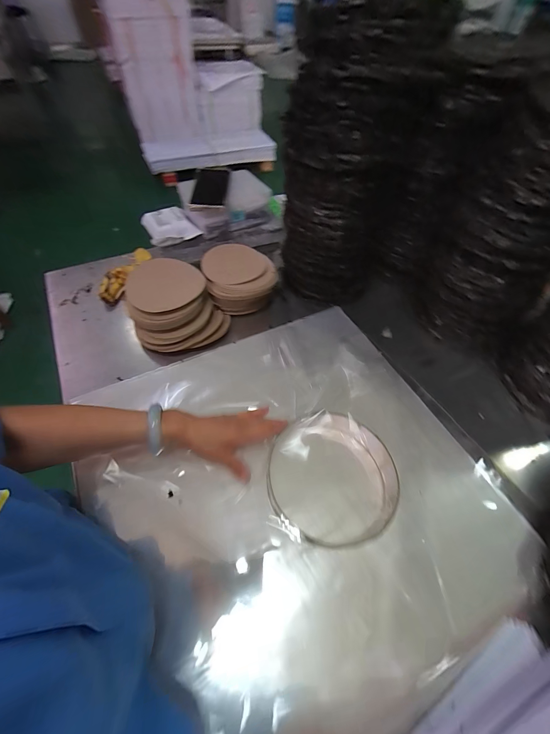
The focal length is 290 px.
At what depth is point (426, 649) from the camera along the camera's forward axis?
0.343 metres

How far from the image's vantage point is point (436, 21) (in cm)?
38.5

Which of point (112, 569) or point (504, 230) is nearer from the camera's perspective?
point (112, 569)

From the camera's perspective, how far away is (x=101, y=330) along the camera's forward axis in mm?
595

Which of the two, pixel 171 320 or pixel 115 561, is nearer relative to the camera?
pixel 115 561

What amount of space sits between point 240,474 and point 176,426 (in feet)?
0.380

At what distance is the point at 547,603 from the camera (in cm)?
36.7

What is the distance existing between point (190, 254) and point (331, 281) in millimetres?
334

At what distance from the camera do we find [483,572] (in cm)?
39.4

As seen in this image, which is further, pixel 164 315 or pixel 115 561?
pixel 164 315

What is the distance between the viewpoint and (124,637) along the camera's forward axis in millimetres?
248

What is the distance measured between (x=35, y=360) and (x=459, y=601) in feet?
5.513

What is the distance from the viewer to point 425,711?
0.314 metres

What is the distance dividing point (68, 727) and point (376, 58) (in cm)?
68.7

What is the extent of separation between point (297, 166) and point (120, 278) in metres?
0.431

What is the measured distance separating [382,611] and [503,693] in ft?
0.443

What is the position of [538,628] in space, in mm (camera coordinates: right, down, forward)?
(323, 321, 356)

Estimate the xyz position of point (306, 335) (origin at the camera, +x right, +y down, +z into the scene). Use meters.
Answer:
(0.064, -0.063, 0.588)

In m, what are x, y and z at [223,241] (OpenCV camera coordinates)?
(-0.120, -0.289, 0.668)

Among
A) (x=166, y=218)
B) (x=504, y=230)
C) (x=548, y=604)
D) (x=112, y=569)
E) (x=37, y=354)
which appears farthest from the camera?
(x=37, y=354)

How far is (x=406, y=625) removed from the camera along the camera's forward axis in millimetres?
362

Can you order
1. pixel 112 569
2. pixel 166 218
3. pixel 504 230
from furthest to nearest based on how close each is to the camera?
1. pixel 166 218
2. pixel 504 230
3. pixel 112 569

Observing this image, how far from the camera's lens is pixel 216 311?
61.0 centimetres
